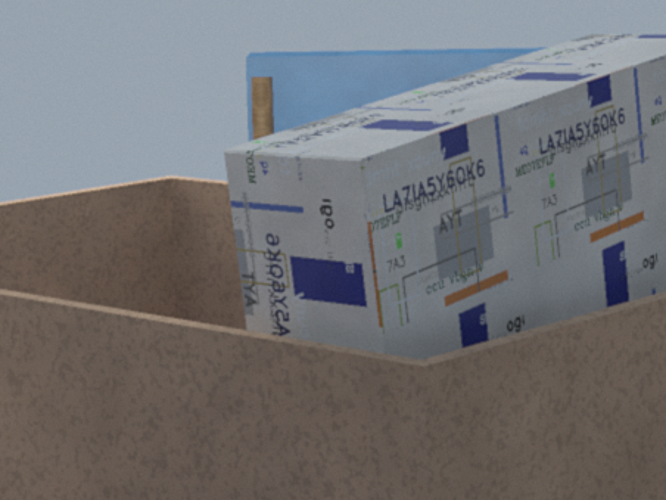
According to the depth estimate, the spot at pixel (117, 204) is 101 centimetres from the camera.
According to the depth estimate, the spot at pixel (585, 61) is 74 centimetres from the camera.
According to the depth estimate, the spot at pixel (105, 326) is 70 centimetres from the camera.
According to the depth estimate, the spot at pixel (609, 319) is 67 centimetres from the camera.
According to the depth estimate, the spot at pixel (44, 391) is 72 centimetres from the camera.
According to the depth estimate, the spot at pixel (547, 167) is 69 centimetres from the camera.
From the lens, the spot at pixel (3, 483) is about 75 centimetres away.
